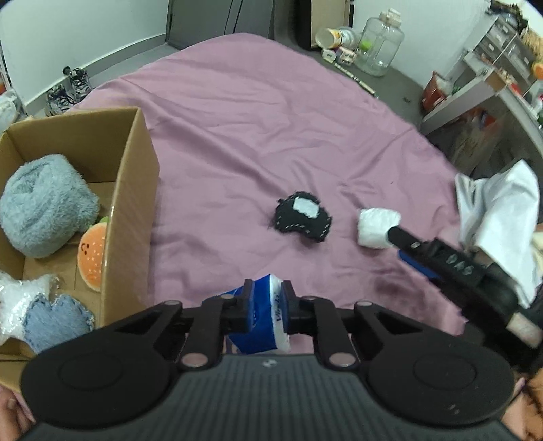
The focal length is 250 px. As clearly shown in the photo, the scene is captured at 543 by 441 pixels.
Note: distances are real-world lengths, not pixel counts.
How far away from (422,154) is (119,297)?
1.482 ft

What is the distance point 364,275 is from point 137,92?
34.8 centimetres

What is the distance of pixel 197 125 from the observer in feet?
0.880

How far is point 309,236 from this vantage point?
0.742 feet

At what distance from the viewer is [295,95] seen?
0.348m

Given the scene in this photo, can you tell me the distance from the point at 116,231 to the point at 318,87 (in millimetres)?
386

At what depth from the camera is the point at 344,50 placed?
20.99 inches

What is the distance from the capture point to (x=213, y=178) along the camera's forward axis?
0.248m

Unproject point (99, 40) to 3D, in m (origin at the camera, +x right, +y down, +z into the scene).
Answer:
(-0.817, -0.900, 0.759)

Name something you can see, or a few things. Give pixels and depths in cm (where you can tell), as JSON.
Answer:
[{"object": "mauve sheet", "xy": [271, 129], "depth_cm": 30.1}, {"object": "blue-and-white tissue pack", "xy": [263, 311], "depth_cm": 12.4}, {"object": "black plush", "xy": [303, 217], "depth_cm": 23.0}, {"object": "cardboard box", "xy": [134, 189], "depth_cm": 14.5}, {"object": "pink bedsheet", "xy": [255, 135], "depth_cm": 29.0}, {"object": "clear plastic jug", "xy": [381, 44]}]

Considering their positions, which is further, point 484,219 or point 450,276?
point 484,219

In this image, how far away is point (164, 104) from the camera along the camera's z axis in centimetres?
26.7

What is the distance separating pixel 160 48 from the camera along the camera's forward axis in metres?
1.084

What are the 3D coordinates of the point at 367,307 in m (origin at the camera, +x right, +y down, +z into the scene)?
(0.038, 0.032, 0.089)

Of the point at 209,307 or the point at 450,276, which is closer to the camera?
the point at 209,307

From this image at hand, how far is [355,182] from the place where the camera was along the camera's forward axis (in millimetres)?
295

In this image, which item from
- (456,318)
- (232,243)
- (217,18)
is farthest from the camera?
(217,18)

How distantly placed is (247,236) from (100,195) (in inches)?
5.93
